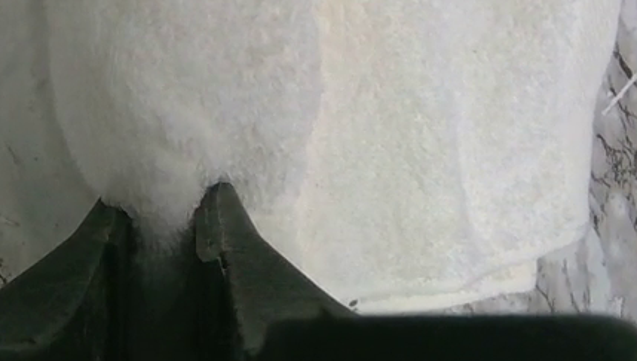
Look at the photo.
- Compute the depth of the spot at pixel <496, 73> in camera coordinates. [inches] A rough figure will do.
= 7
- How far is the spot at pixel <110, 109> from me, looking through this camera, in inches? A rough figure will do.
= 5
- Is it the spot at pixel <177, 303> or the spot at pixel <486, 30> that's farther from the camera?
= spot at pixel <486, 30>
- Can you tell how much farther the camera is from the spot at pixel <364, 184> than from the spot at pixel <149, 77>, in inches? A rough figure will do.
= 2
- Distance of the spot at pixel <273, 64> from the lens, in inches? A rough figure will do.
= 5
